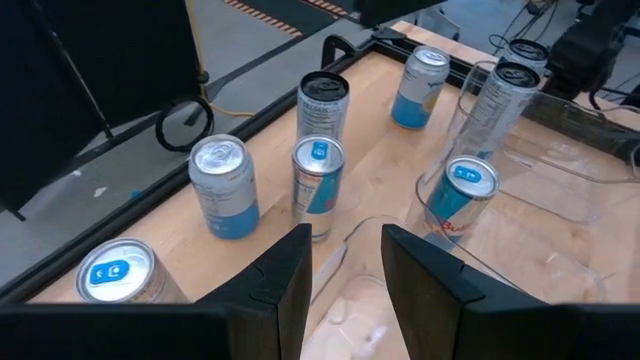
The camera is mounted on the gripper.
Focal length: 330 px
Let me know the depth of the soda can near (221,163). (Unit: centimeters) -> 31.4
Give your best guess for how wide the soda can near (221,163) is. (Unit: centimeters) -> 6.0
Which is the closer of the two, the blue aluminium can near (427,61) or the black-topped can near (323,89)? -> black-topped can
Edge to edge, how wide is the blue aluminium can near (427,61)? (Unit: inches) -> 2.4
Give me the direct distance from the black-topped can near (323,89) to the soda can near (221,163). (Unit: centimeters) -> 13.4
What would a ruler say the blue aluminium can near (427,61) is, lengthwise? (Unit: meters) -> 0.128
